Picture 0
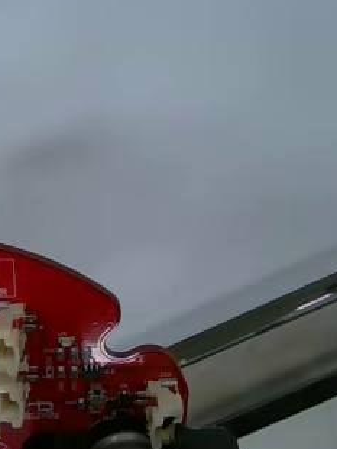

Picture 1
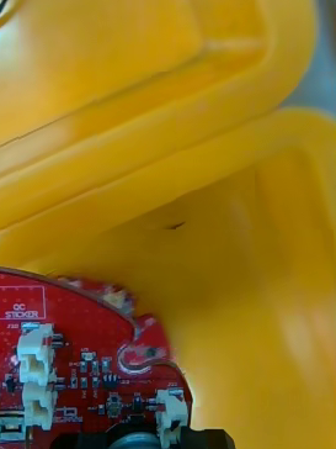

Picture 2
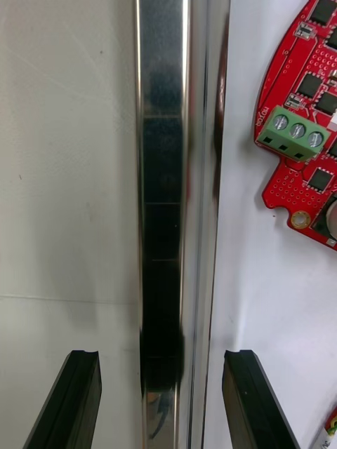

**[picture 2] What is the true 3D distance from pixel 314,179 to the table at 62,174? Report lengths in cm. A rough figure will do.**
The distance is about 8 cm.

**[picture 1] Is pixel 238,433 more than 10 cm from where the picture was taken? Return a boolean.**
true

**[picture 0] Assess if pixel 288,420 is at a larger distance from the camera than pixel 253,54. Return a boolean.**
true

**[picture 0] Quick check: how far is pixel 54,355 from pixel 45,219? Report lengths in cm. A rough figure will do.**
The distance is about 8 cm.

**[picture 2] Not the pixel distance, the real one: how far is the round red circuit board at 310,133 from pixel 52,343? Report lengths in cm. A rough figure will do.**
Around 12 cm.

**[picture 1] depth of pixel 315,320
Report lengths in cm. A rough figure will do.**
26 cm, roughly.

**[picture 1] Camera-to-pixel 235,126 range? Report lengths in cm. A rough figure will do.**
Roughly 16 cm from the viewpoint.

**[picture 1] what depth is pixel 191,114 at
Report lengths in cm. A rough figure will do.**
It's about 15 cm away.

